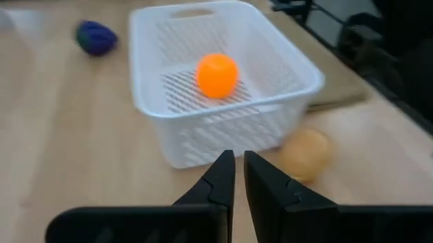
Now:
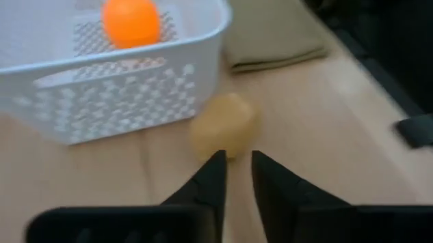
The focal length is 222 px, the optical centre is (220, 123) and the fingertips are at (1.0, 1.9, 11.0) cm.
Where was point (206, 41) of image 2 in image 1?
[302, 94]
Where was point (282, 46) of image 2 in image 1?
[330, 92]
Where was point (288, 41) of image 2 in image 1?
[334, 88]
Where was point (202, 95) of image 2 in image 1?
[284, 131]
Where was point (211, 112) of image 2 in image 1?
[296, 143]
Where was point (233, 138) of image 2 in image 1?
[316, 162]
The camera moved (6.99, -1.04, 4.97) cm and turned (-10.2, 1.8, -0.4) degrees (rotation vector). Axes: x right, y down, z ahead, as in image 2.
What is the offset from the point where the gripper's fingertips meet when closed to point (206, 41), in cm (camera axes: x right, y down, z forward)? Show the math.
Match in image 1: (302, 94)
Lens distortion: small
Corrected for the turn = (302, 94) rotated by (10.2, -1.8, 0.4) degrees = (298, 54)
Disparity in x = 298 - 206 = 92 px
Pixels from centre = 298 - 220 = 78 px
Depth = (focal length * move right - pixels from centre * move ahead) / disparity = (222 * 6.99 - 78 * 4.97) / 92 = (1551.78 - 387.66) / 92 = 1164.12 / 92 = 12.7 cm
Right of the camera = (x - centre x) * depth / focal length = (206 - 220) * 12.7 / 222 = -0.8 cm
Down from the camera = (y - centre y) * depth / focal length = (41 - 123) * 12.7 / 222 = -4.7 cm
Offset = (right, down, depth) - fingertips = (-0.8, -4.7, 12.7) - (1.0, 1.9, 11.0) = (-1.8, -6.6, 1.7) cm
Would the fingertips close on that exact spot? no
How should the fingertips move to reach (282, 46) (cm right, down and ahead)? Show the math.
Match in image 1: (330, 92)
Lens distortion: small
Corrected for the turn = (330, 92) rotated by (10.2, -1.8, 0.4) degrees = (326, 52)
Disparity in x = 326 - 282 = 44 px
Pixels from centre = 326 - 220 = 106 px
Depth = (focal length * move right - pixels from centre * move ahead) / disparity = (222 * 6.99 - 106 * 4.97) / 44 = (1551.78 - 526.82) / 44 = 1024.96 / 44 = 23.3 cm
Right of the camera = (x - centre x) * depth / focal length = (282 - 220) * 23.3 / 222 = 6.5 cm
Down from the camera = (y - centre y) * depth / focal length = (46 - 123) * 23.3 / 222 = -8.1 cm
Offset = (right, down, depth) - fingertips = (6.5, -8.1, 23.3) - (1.0, 1.9, 11.0) = (5.5, -10.0, 12.3) cm
Would the fingertips close on that exact spot? no
